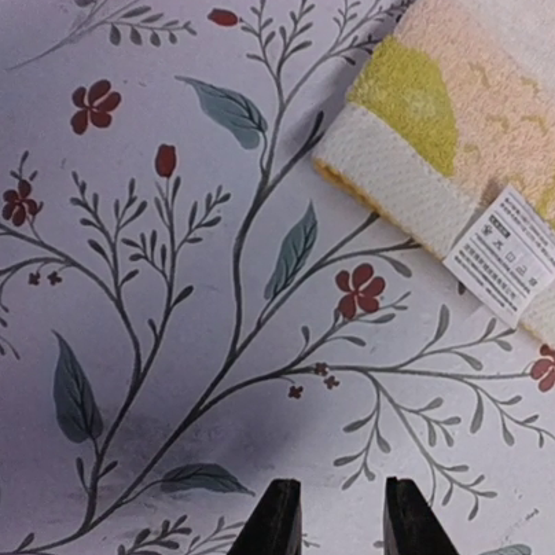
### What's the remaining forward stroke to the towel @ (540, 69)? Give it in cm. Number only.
9.7

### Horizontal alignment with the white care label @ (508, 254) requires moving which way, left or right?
right

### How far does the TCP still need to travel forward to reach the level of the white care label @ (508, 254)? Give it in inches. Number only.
2.2

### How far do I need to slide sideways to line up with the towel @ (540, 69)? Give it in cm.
right: 6.9

